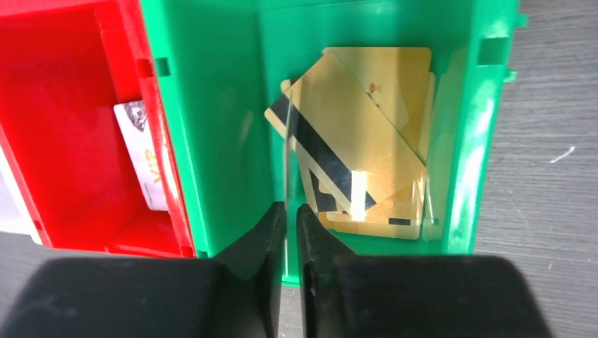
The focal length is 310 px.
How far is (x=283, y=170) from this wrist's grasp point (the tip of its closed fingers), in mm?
55

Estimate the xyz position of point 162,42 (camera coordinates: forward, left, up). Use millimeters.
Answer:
(112, 49, 48)

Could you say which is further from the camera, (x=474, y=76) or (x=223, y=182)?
(x=223, y=182)

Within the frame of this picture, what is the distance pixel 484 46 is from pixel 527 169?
108mm

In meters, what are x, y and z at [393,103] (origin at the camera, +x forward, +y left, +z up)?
(0.160, -0.051, 0.037)

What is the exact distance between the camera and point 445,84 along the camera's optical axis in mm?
121

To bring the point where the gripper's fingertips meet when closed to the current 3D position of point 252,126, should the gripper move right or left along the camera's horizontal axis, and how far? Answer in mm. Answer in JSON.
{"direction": "left", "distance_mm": 21}

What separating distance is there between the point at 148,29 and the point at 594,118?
0.20 meters

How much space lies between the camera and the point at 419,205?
0.18 meters

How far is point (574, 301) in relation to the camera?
0.18 metres

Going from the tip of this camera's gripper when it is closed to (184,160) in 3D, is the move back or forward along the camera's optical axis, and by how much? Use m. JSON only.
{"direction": "back", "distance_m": 0.021}

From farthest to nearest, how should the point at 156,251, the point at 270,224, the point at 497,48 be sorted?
the point at 156,251
the point at 270,224
the point at 497,48

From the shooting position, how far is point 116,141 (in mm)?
227

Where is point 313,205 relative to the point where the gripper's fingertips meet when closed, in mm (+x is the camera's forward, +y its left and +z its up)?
(48, -15, -3)

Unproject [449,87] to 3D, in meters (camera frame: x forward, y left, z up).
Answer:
(0.110, -0.056, 0.031)

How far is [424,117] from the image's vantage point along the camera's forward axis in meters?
0.16

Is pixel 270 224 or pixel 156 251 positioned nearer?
pixel 270 224

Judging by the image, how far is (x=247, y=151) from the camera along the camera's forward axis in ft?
0.56

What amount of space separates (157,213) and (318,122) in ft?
0.52

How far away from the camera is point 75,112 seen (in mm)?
198

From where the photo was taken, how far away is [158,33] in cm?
11.1

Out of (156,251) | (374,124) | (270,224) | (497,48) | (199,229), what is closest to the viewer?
(497,48)

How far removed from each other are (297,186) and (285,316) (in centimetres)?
13.1

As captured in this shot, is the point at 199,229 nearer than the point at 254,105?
Yes

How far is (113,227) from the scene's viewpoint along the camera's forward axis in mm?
230

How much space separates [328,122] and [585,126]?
12.3cm

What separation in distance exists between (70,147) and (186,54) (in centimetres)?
13.4
